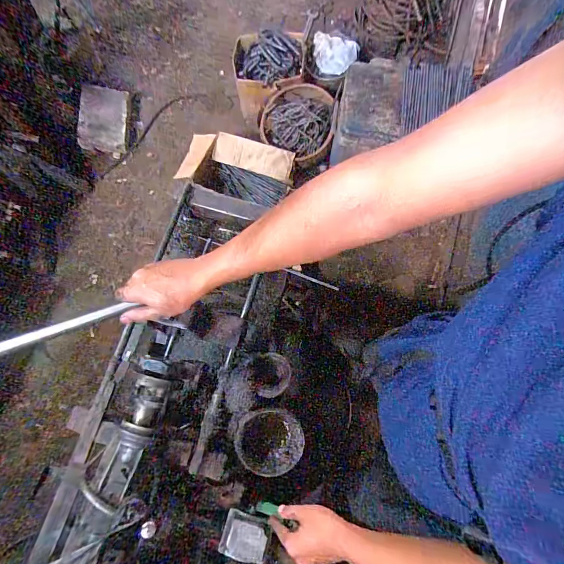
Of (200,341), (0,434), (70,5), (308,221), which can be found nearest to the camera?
(308,221)

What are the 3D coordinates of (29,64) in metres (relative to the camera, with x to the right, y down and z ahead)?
(-1.033, -0.891, 1.417)

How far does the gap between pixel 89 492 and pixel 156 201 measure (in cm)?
125.5

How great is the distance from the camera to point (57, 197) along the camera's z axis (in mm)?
1404

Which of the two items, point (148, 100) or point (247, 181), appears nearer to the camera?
point (247, 181)

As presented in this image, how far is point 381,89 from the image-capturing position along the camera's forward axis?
1.216m

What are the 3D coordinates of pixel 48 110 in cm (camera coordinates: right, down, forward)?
(-103.9, -76.2, 153.9)

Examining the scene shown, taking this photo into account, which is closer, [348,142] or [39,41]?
[348,142]

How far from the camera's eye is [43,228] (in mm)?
1341

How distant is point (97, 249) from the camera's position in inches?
56.60

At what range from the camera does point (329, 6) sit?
5.787ft

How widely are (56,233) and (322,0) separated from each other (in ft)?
5.772

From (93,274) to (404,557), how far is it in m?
1.403

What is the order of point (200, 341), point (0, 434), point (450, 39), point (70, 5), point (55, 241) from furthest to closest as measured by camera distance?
point (450, 39), point (70, 5), point (55, 241), point (0, 434), point (200, 341)

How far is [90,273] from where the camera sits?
1.407 meters

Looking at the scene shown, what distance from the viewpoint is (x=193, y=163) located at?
139.6cm

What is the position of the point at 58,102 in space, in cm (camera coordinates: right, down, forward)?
(-98.7, -79.4, 152.9)

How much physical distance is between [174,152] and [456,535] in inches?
63.29

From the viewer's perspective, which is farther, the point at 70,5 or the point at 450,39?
the point at 450,39

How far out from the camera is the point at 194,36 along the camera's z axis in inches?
72.36

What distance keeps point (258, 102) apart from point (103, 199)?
31.01 inches

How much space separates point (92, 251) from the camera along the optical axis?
142.5 cm

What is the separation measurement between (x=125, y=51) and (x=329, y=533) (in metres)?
2.066
